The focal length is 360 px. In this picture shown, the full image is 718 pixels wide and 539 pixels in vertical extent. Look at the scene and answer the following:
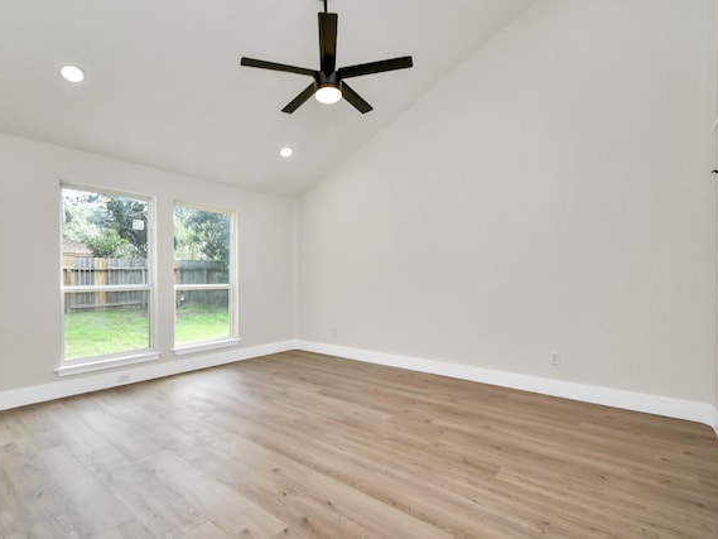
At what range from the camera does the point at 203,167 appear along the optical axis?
14.9 feet

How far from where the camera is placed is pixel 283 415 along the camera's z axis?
3.16 metres

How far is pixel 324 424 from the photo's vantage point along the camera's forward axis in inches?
118

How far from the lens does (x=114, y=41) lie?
2.76 m

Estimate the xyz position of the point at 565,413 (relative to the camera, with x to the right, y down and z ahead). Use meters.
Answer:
(1.80, 1.26, 3.25)

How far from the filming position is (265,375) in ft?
14.5

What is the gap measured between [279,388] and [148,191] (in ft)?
9.11

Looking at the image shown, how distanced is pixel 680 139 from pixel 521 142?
4.17 feet

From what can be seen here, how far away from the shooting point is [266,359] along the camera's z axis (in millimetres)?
5319

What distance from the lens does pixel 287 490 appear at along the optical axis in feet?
6.74

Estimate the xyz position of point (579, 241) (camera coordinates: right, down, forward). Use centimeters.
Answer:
(213, -27, 360)

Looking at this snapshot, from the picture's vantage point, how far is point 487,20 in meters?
3.88

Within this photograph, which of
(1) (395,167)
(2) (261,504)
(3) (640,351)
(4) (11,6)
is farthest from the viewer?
(1) (395,167)

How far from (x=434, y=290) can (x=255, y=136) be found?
2853 mm

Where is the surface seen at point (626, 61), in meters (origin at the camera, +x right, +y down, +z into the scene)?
(2.41, -1.88, 3.38)

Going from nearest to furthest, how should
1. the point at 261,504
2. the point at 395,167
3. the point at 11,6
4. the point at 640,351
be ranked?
the point at 261,504 < the point at 11,6 < the point at 640,351 < the point at 395,167

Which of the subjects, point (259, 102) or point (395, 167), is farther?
point (395, 167)

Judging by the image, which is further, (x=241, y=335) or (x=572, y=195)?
(x=241, y=335)

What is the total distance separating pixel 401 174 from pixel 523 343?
99.1 inches

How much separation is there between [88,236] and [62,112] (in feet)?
4.19

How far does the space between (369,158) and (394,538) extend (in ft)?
14.6

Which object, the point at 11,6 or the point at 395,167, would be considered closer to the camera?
the point at 11,6

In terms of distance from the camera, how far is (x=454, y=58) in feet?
13.9
